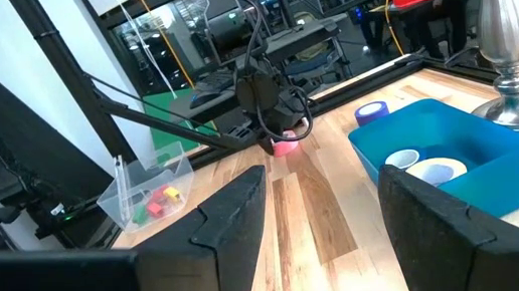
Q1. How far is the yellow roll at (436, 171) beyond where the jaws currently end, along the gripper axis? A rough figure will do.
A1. The approach-axis offset between the TCP and the yellow roll at (436, 171) is 20 centimeters.

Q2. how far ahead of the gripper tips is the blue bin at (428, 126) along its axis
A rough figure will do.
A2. Along where the gripper points, the separation between its tips and the blue bin at (428, 126) is 33 centimeters.

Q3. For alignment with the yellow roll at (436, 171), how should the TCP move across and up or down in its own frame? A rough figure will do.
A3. In the gripper's own frame, pointing the fingers straight at the yellow roll at (436, 171) calls for a shift of 13 centimeters to the right and 11 centimeters down.

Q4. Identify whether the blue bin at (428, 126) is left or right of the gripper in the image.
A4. With the gripper as reference, the blue bin at (428, 126) sits to the right.

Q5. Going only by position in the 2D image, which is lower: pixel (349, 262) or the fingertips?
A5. Pixel (349, 262) is lower in the 2D image.

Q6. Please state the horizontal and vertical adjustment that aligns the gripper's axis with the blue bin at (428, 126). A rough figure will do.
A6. The alignment correction needed for the blue bin at (428, 126) in the end effector's frame is 17 centimeters to the right and 11 centimeters down.

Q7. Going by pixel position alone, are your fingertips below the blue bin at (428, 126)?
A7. Yes.

